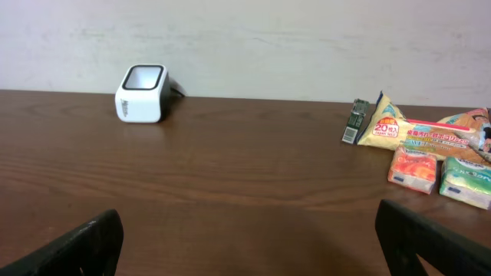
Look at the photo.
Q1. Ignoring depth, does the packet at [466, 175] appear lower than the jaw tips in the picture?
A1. No.

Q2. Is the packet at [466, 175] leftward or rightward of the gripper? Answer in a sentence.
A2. Relative to my fingers, the packet at [466, 175] is on my right.

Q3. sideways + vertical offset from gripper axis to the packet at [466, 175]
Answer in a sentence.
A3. To center the packet at [466, 175] on the tool axis, the gripper moves 0.298 m right and 0.114 m down.

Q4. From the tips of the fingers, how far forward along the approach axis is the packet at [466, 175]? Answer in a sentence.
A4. The approach-axis offset between the TCP and the packet at [466, 175] is 0.210 m.

